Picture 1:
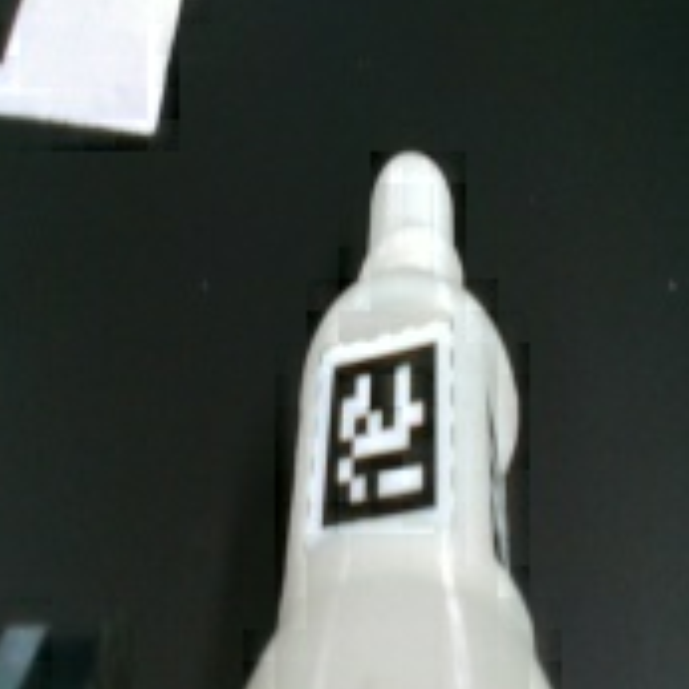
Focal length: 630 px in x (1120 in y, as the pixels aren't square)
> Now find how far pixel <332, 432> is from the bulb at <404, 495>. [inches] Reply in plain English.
Between the bulb at <404, 495> and pixel <332, 432>, the distance is 0.6 inches.
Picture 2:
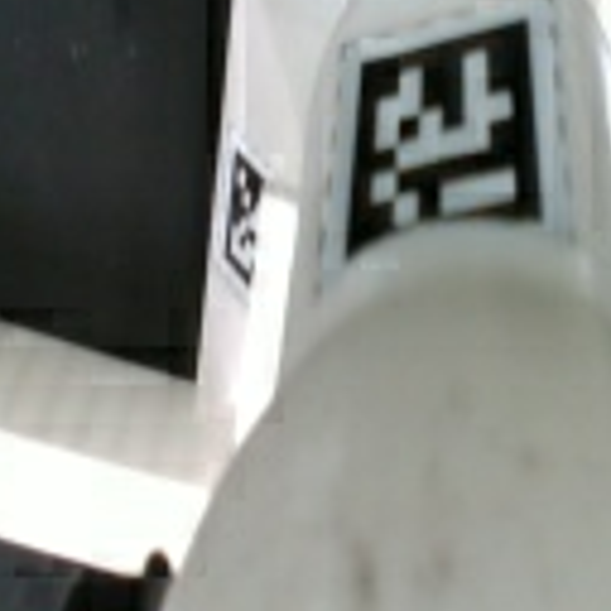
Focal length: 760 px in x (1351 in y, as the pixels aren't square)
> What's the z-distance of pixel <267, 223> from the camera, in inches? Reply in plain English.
Relative to the camera, pixel <267, 223> sits at a depth of 6.4 inches.
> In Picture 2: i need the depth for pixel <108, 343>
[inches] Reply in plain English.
The camera is separated from pixel <108, 343> by 9.8 inches.
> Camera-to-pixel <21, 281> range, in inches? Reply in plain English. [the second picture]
The camera sees pixel <21, 281> at a depth of 9.6 inches.
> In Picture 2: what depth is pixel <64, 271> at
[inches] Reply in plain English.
Along the camera's viewing axis, pixel <64, 271> is 9.5 inches out.
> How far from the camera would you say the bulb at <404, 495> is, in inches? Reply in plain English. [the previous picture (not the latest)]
The estimated depth of the bulb at <404, 495> from the camera is 4.0 inches.
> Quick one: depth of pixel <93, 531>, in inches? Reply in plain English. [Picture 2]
The distance from the camera to pixel <93, 531> is 8.8 inches.
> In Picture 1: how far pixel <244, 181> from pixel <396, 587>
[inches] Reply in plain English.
The direct distance between pixel <244, 181> and pixel <396, 587> works out to 4.3 inches.
